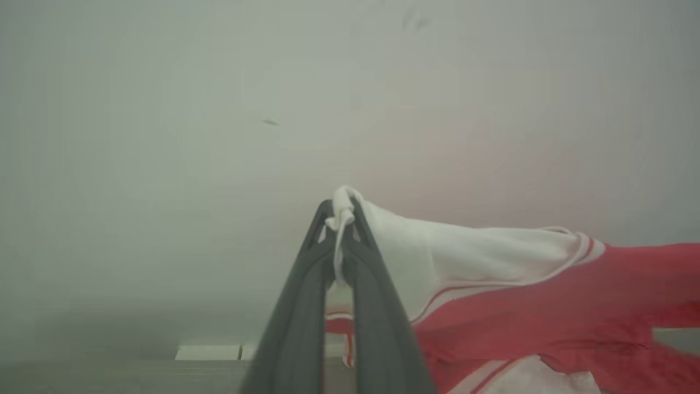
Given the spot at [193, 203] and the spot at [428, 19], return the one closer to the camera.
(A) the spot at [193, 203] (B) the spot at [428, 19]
(B) the spot at [428, 19]
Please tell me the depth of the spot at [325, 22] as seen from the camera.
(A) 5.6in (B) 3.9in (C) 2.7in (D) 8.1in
(D) 8.1in
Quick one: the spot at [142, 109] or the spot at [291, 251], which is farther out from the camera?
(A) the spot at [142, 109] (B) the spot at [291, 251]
(B) the spot at [291, 251]
